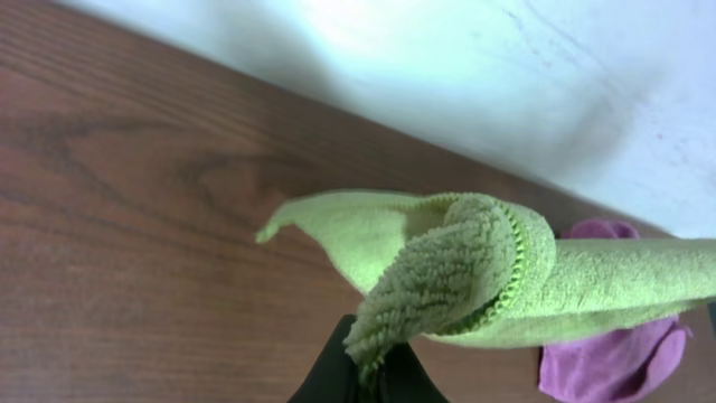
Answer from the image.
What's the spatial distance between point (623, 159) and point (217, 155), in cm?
Best guess: 52.5 cm.
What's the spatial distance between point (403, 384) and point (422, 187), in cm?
Best guess: 34.5 cm.
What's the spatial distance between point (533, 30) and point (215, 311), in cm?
Best guess: 34.1 cm.
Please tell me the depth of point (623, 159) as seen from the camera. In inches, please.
It's 19.7 in away.
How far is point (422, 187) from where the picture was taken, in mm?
Close to 397 mm.
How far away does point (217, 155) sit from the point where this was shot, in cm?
Somewhere near 28.8 cm.
